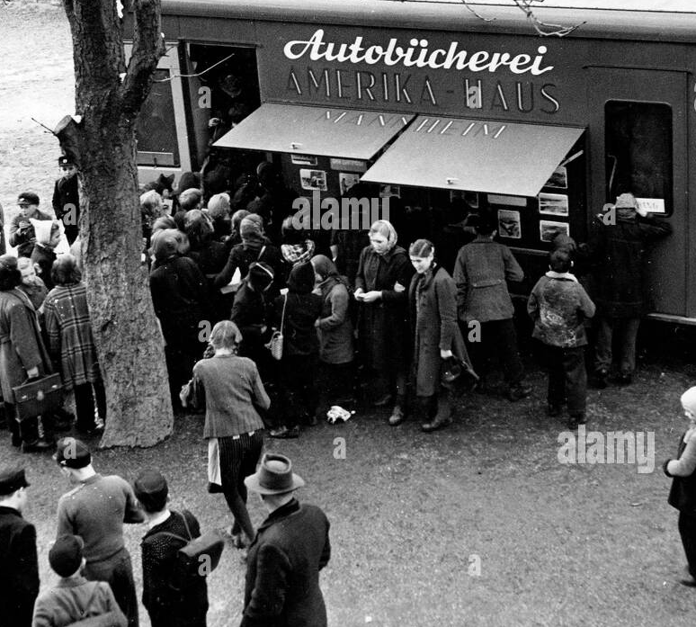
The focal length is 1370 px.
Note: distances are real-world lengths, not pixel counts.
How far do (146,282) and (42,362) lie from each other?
97 centimetres

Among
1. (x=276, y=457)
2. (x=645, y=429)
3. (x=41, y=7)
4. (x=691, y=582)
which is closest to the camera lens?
(x=276, y=457)

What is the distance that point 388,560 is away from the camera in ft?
28.3

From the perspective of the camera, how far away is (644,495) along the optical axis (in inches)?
359

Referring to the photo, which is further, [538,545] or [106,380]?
[106,380]

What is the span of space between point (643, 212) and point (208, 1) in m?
4.28

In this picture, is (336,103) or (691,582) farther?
(336,103)

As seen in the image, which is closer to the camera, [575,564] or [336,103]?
[575,564]

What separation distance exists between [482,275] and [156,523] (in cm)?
421

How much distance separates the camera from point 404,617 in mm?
8045

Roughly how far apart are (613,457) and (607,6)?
3392mm

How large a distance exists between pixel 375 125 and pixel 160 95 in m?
2.56

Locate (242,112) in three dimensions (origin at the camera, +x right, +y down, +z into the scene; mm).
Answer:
(-977, -1854, 12641)

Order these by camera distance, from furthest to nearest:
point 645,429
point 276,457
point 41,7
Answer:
1. point 41,7
2. point 645,429
3. point 276,457

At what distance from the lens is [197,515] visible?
9.36 metres

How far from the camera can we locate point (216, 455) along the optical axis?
863cm

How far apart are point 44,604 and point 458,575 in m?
3.14

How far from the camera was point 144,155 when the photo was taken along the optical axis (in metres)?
13.1

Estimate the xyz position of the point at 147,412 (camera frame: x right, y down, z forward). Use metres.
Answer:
(-1.50, 0.74, 10.33)

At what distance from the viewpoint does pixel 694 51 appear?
9.92 metres

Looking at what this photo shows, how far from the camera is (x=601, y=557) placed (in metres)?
8.47

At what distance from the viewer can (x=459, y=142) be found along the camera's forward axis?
1075cm

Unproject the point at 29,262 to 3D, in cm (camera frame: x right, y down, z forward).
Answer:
(-246, -40, 1057)
